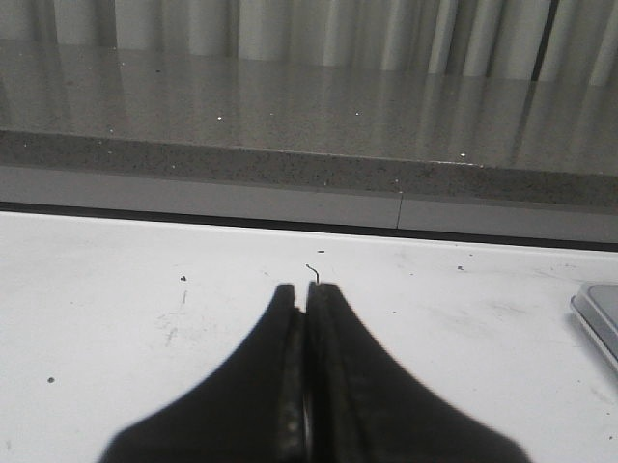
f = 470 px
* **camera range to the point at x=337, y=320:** 9.6 centimetres
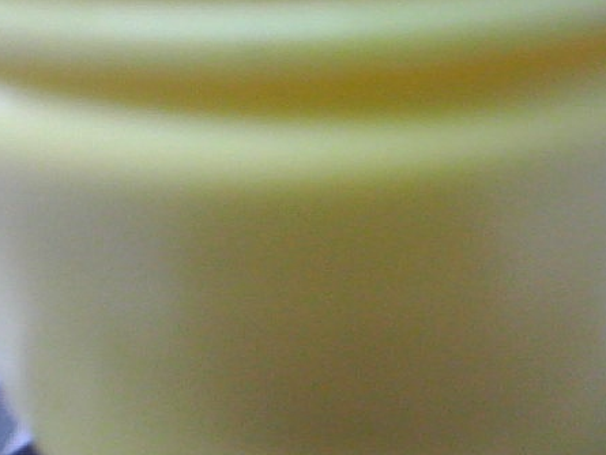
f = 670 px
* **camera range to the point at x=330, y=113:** 25.3 centimetres
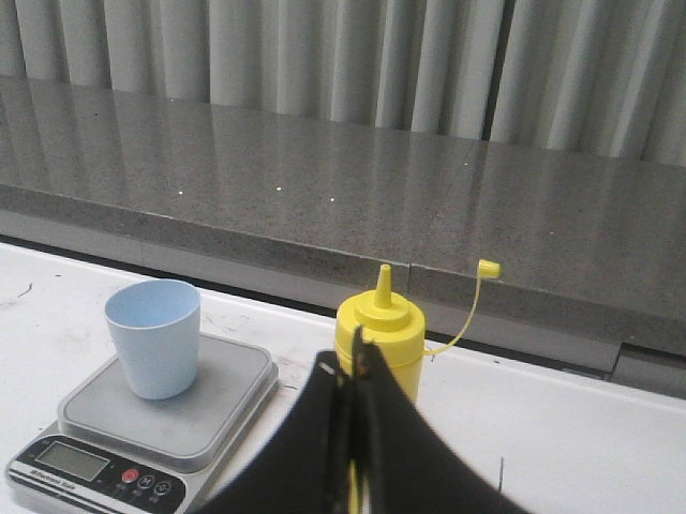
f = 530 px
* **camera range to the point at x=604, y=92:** 103.4 centimetres
